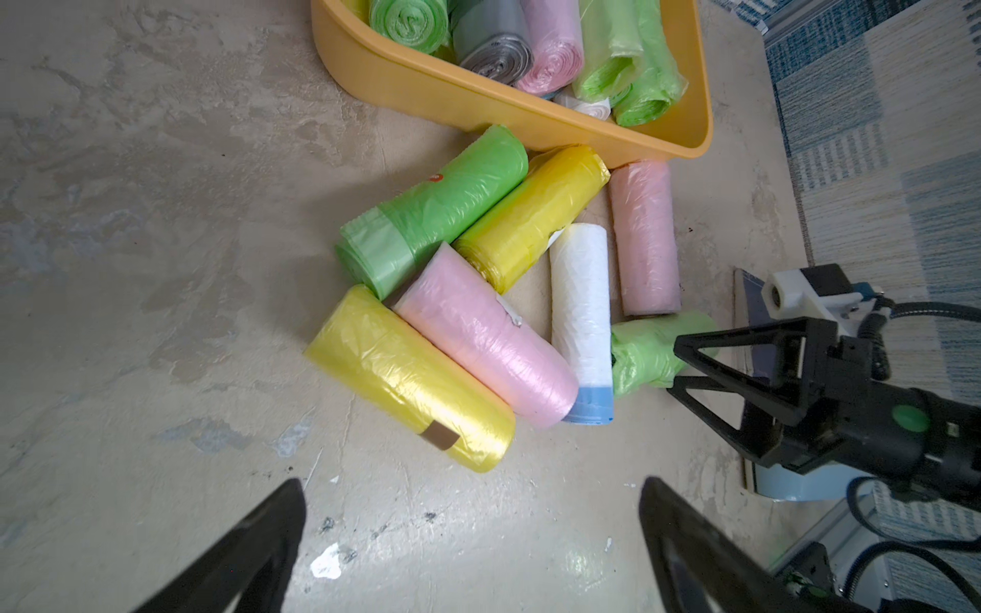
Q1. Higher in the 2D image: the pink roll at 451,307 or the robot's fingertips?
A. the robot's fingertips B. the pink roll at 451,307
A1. B

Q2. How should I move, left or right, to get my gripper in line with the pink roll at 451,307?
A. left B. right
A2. A

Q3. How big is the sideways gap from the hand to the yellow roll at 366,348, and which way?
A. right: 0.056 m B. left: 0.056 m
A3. B

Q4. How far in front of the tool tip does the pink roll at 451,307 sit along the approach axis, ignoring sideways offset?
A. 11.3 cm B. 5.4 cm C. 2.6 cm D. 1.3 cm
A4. A

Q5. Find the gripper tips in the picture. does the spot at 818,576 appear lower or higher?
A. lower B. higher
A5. A

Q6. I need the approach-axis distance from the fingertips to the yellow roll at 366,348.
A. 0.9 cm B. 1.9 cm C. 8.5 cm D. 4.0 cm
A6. C

